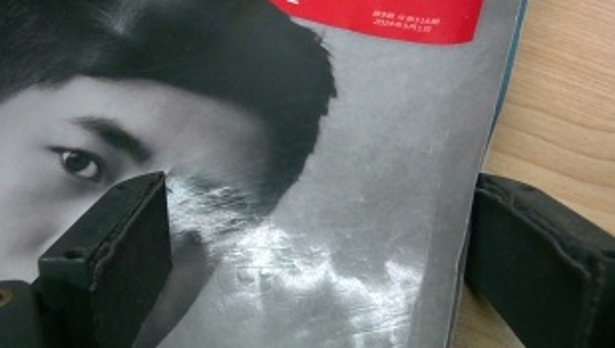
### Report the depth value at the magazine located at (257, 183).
Roughly 3.7 in.

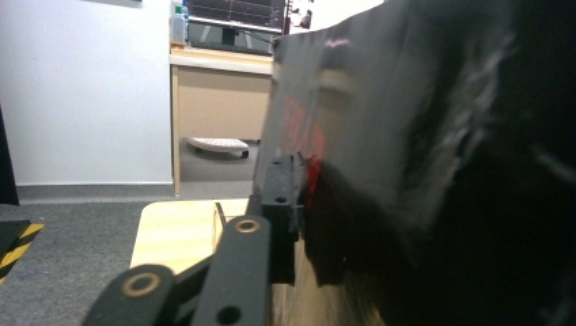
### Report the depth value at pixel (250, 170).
Roughly 76.0 in.

